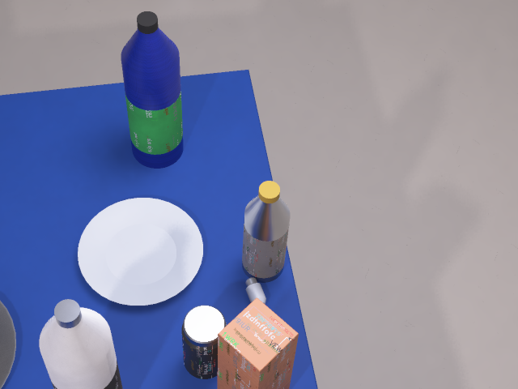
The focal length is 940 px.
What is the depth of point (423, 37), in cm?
273.1
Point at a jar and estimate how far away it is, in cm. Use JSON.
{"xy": [201, 340], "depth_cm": 127.8}
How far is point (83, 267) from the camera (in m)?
1.458
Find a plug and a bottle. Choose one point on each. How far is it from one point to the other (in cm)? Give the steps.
Plug: pixel (255, 290), depth ≈ 143.9 cm
Bottle: pixel (78, 349), depth ≈ 111.8 cm
Difference in the image plane ≈ 21.2 cm
Depth difference = 143.9 - 111.8 = 32.1 cm
Total distance = sqrt(difference in the image plane^2 + depth difference^2) = sqrt(21.2^2 + 32.1^2) = 38.5 cm
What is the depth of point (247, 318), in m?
1.212
